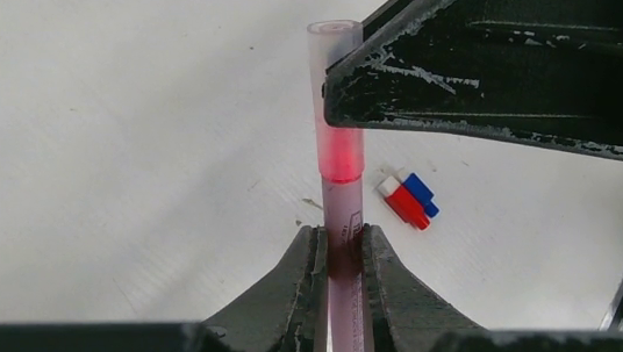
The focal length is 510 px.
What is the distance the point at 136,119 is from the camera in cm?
30.8

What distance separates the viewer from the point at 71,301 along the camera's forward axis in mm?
272

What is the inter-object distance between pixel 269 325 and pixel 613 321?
0.409 m

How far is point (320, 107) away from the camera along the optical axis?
0.413 ft

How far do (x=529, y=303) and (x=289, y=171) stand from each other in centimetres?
20.5

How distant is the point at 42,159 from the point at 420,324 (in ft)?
0.872

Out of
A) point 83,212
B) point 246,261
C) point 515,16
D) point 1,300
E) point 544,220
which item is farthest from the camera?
point 544,220

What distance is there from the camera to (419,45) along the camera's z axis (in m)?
0.114

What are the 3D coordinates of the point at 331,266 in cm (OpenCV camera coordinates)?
(0.6, 2.7, 14.9)

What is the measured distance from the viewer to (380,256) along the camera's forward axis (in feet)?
0.384

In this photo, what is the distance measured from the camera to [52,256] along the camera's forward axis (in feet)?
0.902

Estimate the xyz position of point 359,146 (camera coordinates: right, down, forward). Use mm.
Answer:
(13, -8, 132)

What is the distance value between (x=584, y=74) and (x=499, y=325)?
279 mm

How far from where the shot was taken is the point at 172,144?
0.311m

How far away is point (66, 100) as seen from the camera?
298 mm

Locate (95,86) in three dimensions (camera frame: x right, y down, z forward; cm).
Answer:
(-12.6, -5.3, 30.5)

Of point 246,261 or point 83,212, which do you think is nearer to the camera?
point 83,212

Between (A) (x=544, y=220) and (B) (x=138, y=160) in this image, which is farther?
(A) (x=544, y=220)

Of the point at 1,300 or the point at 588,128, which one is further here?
the point at 1,300

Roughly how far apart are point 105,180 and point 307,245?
203 mm

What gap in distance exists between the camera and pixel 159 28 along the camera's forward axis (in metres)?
0.328

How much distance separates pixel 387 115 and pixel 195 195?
0.677 ft

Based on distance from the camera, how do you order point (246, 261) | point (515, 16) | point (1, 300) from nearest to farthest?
point (515, 16)
point (1, 300)
point (246, 261)
